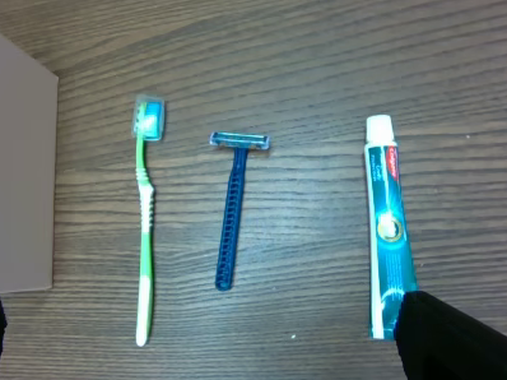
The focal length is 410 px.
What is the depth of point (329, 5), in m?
0.33
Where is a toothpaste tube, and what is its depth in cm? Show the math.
Position in the image: (386, 242)
Edge pixels: (388, 116), (394, 335)
Apparent size = √((394 - 388)² + (335 - 116)²) = 219 px
True size ≈ 14.2 cm
Depth = focal length · true size / apparent size = 410 · 14.2 / 219 = 26.6 cm
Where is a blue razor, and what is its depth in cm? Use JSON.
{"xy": [231, 212], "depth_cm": 30.2}
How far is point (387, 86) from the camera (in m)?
0.30
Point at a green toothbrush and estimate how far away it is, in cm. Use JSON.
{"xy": [144, 223], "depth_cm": 31.5}
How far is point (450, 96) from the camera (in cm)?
29.1
